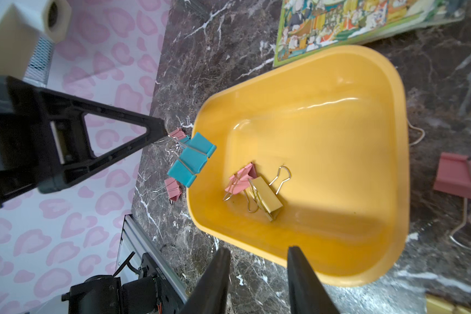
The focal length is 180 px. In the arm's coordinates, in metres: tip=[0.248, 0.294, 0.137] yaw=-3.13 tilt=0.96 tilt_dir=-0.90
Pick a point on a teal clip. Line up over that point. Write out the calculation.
Teal clip: at (192, 159)
Spot straight below the gripper: (336, 232)
Offset right in the image ≈ -0.095 m
Offset up in the image ≈ 0.065 m
Image right, in the arm's axes = (cos(yaw), sin(yaw)) = (cos(-3.13), sin(-3.13)) = (-1.000, -0.012)
Image up, in the arm's axes = (-sin(yaw), cos(yaw)) = (0.012, -1.000)
Move = offset right × image right + offset up × image up = -0.095 × (-1.000, -0.012) + 0.065 × (0.012, -1.000) = (0.096, -0.064) m
New position = tip + move = (0.248, 0.294) + (0.096, -0.064) = (0.344, 0.230) m
Distance to move = √(0.096² + (-0.064)²) = 0.115 m
Already lined up (within 0.02 m)? 0.115 ≥ 0.02, so no
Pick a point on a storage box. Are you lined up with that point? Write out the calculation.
Storage box: at (321, 130)
Spot straight below the gripper: (336, 232)
Offset right in the image ≈ -0.005 m
Offset up in the image ≈ 0.099 m
Image right, in the arm's axes = (cos(yaw), sin(yaw)) = (cos(-3.13), sin(-3.13)) = (-1.000, -0.012)
Image up, in the arm's axes = (-sin(yaw), cos(yaw)) = (0.012, -1.000)
Move = offset right × image right + offset up × image up = -0.005 × (-1.000, -0.012) + 0.099 × (0.012, -1.000) = (0.006, -0.099) m
New position = tip + move = (0.248, 0.294) + (0.006, -0.099) = (0.254, 0.195) m
Distance to move = √(0.006² + (-0.099)²) = 0.099 m
Lined up (within 0.02 m)? 0.099 ≥ 0.02, so no
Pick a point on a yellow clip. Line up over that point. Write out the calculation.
Yellow clip: at (266, 196)
Spot straight below the gripper: (336, 232)
Offset right in the image ≈ -0.075 m
Offset up in the image ≈ 0.033 m
Image right, in the arm's axes = (cos(yaw), sin(yaw)) = (cos(-3.13), sin(-3.13)) = (-1.000, -0.012)
Image up, in the arm's axes = (-sin(yaw), cos(yaw)) = (0.012, -1.000)
Move = offset right × image right + offset up × image up = -0.075 × (-1.000, -0.012) + 0.033 × (0.012, -1.000) = (0.075, -0.032) m
New position = tip + move = (0.248, 0.294) + (0.075, -0.032) = (0.323, 0.262) m
Distance to move = √(0.075² + (-0.032)²) = 0.082 m
Already lined up (within 0.02 m)? 0.082 ≥ 0.02, so no
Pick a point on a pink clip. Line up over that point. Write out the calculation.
Pink clip: at (240, 180)
Spot straight below the gripper: (336, 232)
Offset right in the image ≈ -0.113 m
Offset up in the image ≈ 0.053 m
Image right, in the arm's axes = (cos(yaw), sin(yaw)) = (cos(-3.13), sin(-3.13)) = (-1.000, -0.012)
Image up, in the arm's axes = (-sin(yaw), cos(yaw)) = (0.012, -1.000)
Move = offset right × image right + offset up × image up = -0.113 × (-1.000, -0.012) + 0.053 × (0.012, -1.000) = (0.114, -0.052) m
New position = tip + move = (0.248, 0.294) + (0.114, -0.052) = (0.362, 0.242) m
Distance to move = √(0.114² + (-0.052)²) = 0.125 m
Already lined up (within 0.02 m)? 0.125 ≥ 0.02, so no
